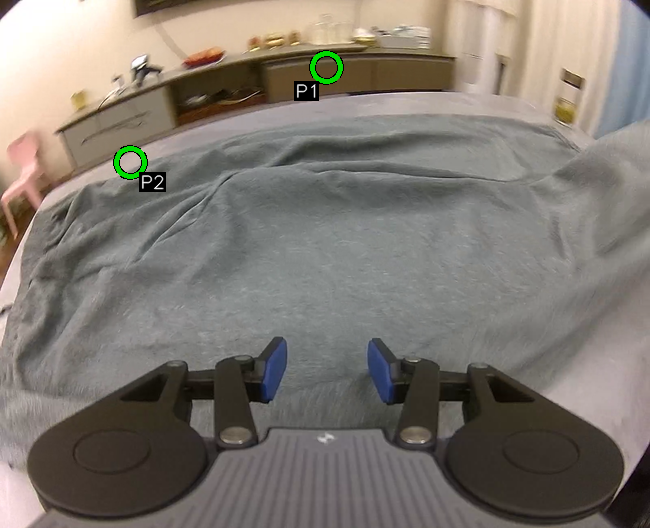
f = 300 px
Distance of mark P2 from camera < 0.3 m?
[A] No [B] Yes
A
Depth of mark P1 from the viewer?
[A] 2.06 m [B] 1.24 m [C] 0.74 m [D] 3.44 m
B
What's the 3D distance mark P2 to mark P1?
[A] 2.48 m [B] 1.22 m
B
